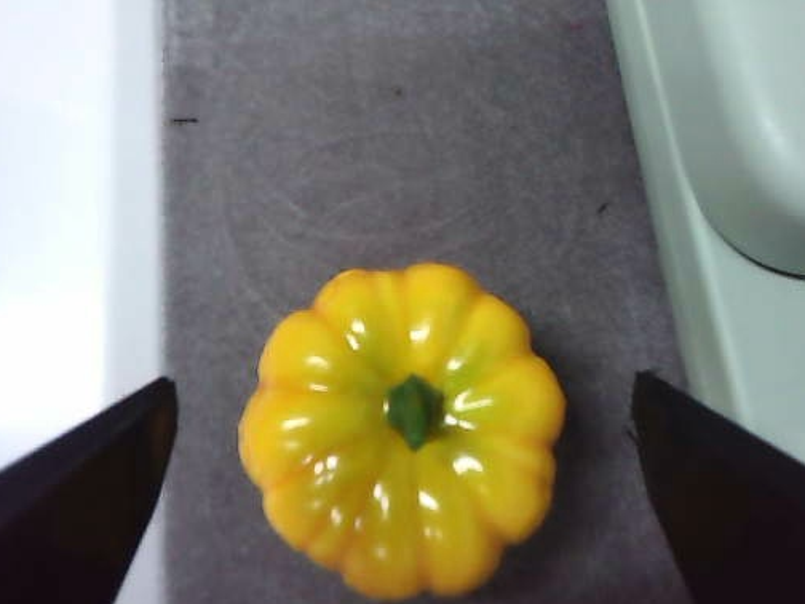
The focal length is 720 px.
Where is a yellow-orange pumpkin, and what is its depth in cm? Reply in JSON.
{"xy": [403, 429], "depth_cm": 16.1}
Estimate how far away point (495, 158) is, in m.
0.239
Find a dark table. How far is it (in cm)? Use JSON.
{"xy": [392, 85], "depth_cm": 24.8}
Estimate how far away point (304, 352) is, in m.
0.171
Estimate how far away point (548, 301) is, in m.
0.224
